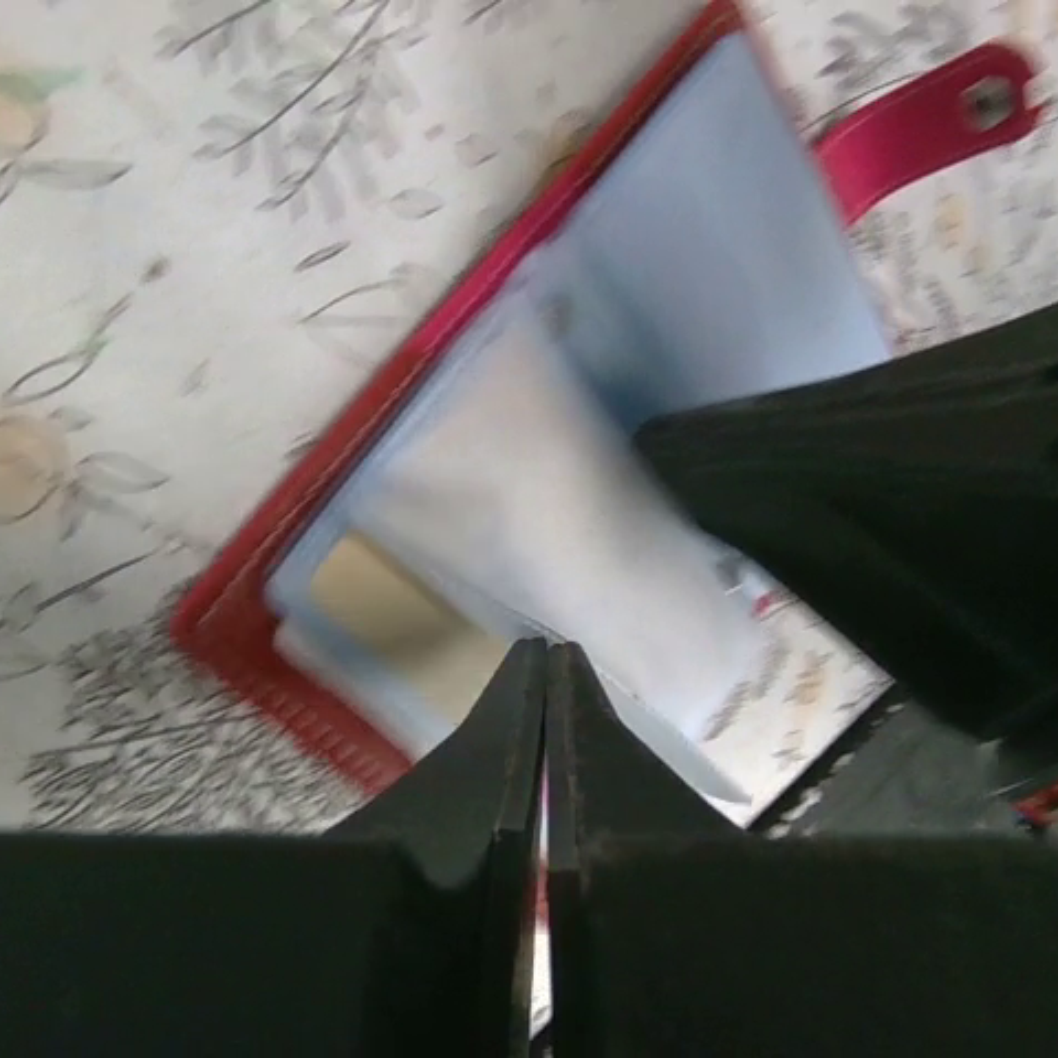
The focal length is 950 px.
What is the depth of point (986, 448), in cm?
13.1
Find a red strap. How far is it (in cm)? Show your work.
Pixel: (911, 133)
Opposite edges: (908, 84), (949, 165)
Apparent size = √((949 − 908)² + (165 − 84)²) = 91 px
Actual size ≈ 2.0 cm
Distance from the camera = focal length × actual size / apparent size = 950 × 2.0 / 91 = 20.9 cm
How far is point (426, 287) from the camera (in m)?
0.152
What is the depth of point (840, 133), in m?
0.212
